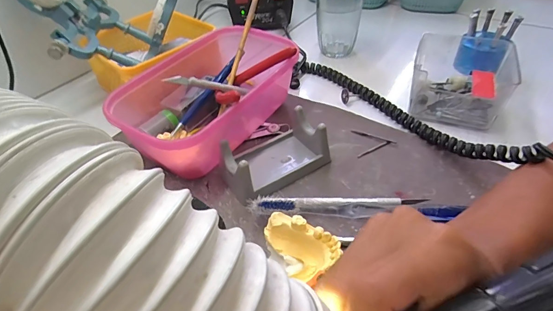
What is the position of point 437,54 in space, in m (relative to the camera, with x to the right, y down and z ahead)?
(0.189, -0.118, 0.407)

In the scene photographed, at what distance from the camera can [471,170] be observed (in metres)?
0.318

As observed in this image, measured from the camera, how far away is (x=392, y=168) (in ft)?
1.064

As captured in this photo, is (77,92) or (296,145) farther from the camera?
(77,92)

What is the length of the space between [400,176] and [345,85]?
156 millimetres

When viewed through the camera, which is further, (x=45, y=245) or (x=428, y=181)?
(x=428, y=181)

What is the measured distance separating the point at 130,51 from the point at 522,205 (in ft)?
1.532

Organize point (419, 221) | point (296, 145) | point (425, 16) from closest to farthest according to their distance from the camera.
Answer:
1. point (419, 221)
2. point (296, 145)
3. point (425, 16)

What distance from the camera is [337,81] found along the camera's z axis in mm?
441

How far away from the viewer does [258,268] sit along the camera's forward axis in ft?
0.362

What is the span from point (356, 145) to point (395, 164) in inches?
1.71

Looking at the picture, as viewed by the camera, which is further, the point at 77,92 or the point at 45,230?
the point at 77,92

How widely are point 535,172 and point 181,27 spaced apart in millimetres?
426

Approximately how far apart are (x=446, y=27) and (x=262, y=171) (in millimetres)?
479

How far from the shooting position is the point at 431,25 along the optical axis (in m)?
0.604

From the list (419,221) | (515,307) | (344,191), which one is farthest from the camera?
(344,191)

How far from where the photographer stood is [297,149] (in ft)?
1.126

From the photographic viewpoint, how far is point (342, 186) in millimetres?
312

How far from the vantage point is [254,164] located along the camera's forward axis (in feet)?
1.074

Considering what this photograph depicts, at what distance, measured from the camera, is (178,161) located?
0.308 m

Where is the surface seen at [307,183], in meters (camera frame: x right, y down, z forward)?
(0.029, 0.025, 0.315)

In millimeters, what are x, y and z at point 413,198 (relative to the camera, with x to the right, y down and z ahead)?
(118, 37, 299)
